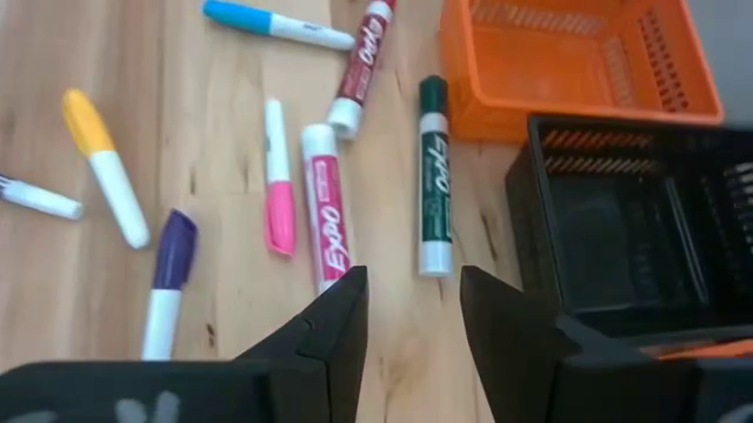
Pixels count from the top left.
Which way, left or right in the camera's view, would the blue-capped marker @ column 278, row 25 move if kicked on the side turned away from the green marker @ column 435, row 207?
right
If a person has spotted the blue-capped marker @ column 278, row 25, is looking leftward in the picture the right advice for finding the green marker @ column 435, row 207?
no
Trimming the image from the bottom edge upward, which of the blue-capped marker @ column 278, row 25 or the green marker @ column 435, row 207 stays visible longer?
the blue-capped marker
